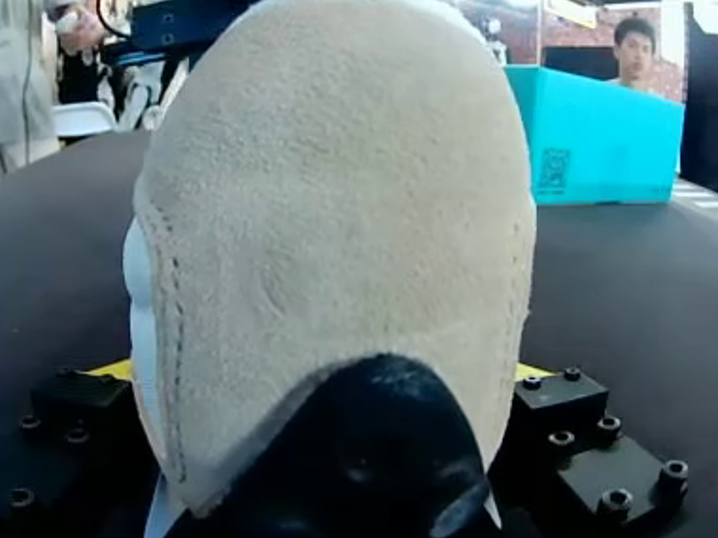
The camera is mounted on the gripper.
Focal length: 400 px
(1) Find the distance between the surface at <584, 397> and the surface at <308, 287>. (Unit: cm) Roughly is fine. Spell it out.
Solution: seven centimetres
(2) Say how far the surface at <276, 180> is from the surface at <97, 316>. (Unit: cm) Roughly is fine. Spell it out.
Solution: seventeen centimetres
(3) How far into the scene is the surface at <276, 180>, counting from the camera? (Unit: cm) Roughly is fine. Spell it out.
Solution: five centimetres
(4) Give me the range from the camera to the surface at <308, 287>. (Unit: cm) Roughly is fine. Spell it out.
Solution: five centimetres
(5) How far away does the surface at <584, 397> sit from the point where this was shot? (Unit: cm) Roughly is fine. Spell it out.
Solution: eight centimetres
